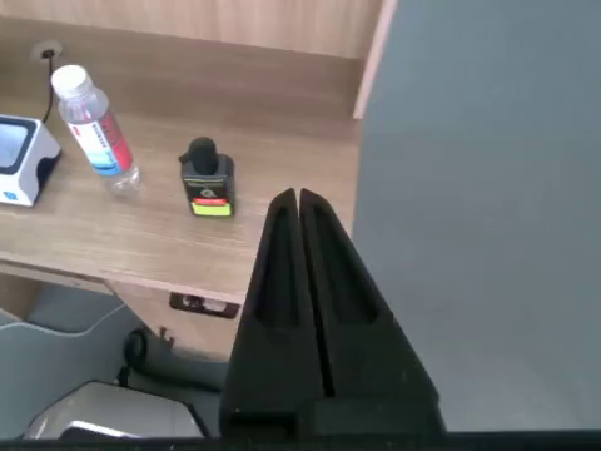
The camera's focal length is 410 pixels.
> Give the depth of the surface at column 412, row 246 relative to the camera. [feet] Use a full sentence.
The camera's distance to the surface at column 412, row 246 comes out to 5 feet.
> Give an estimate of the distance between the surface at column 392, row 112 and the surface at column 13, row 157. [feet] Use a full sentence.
In the real scene, the surface at column 392, row 112 and the surface at column 13, row 157 are separated by 5 feet, point to point.
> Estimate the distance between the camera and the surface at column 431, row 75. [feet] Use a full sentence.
From the lens, the surface at column 431, row 75 is about 6 feet away.
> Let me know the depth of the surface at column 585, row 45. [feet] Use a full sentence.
In this image, the depth of the surface at column 585, row 45 is roughly 6 feet.
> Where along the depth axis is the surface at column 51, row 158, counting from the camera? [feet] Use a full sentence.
The picture puts the surface at column 51, row 158 at a depth of 2 feet.
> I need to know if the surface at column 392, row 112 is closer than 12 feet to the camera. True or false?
True.
